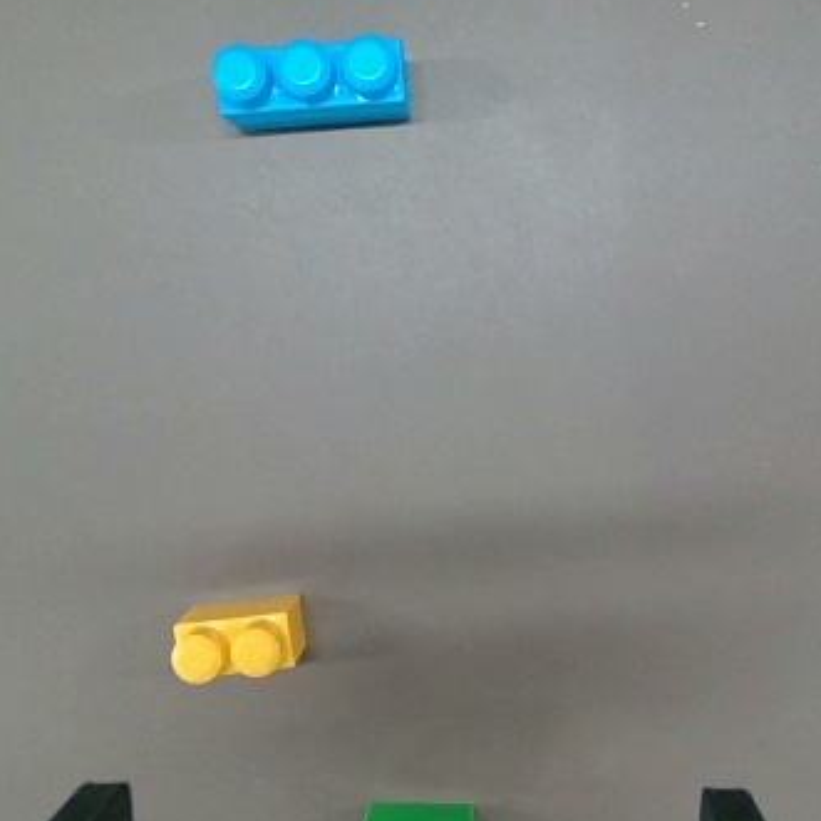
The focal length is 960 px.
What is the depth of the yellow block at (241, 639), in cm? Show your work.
True size ≈ 6.7 cm
Edges: (175, 647), (303, 632)
Size in the image = √((303 − 175)² + (647 − 632)²) = 129 px
Distance = focal length × true size / size in the image = 960 × 6.7 / 129 = 49.9 cm
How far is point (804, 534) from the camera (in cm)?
54.8
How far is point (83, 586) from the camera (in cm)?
55.0
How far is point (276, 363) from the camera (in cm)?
53.5
